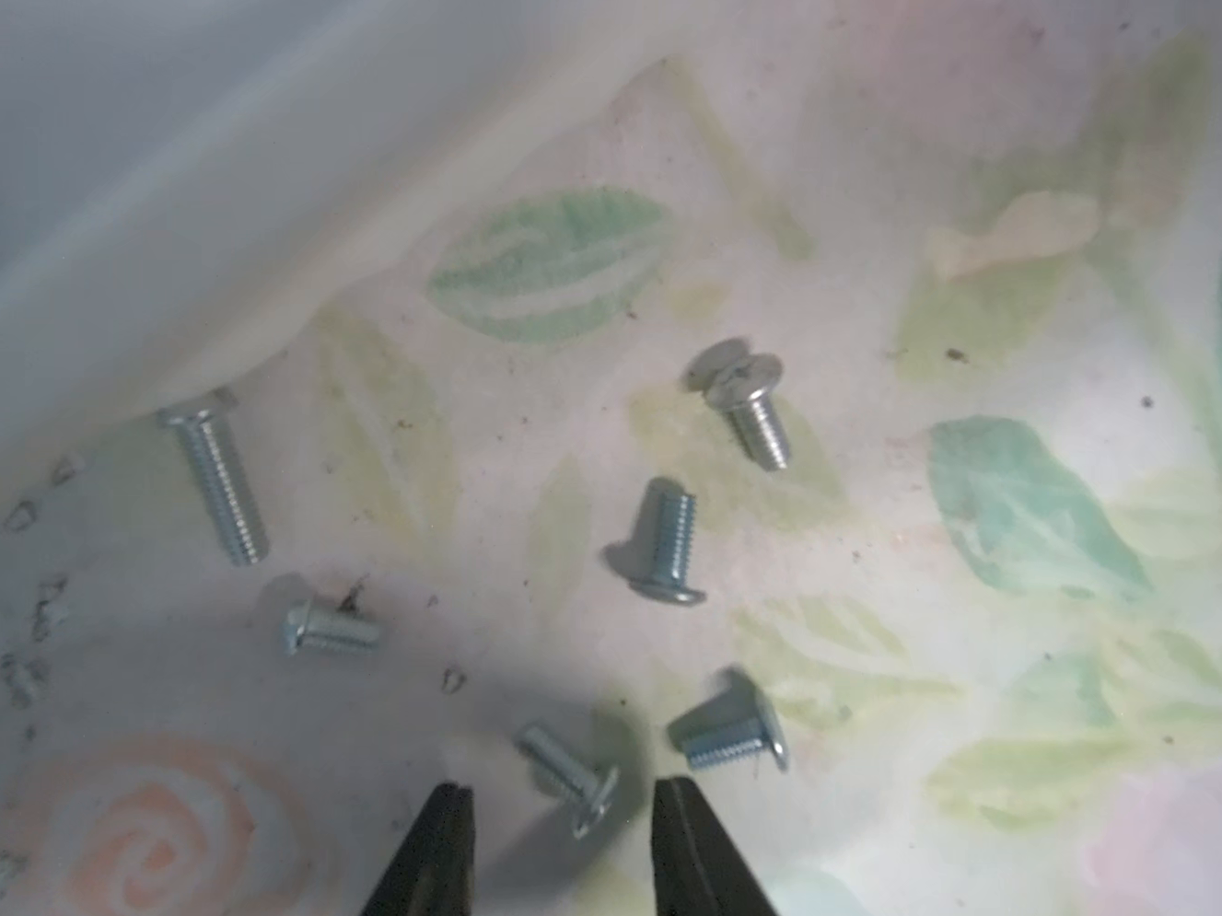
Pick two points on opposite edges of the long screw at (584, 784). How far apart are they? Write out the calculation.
True span ~ 1.7 cm
Edge pixels: (550, 731), (604, 815)
Span in the image = sqrt((604 - 550)**2 + (815 - 731)**2) = 100 px
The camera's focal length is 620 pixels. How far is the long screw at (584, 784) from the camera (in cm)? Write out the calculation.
Distance from the camera = focal length * true span / span in the image = 620 * 1.7 / 100 = 10.5 cm
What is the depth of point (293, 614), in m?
0.094
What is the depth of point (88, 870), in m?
0.096
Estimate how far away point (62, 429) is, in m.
0.087
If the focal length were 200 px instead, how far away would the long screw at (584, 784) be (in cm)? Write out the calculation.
Distance from the camera = focal length * true span / span in the image = 200 * 1.7 / 100 = 3.4 cm
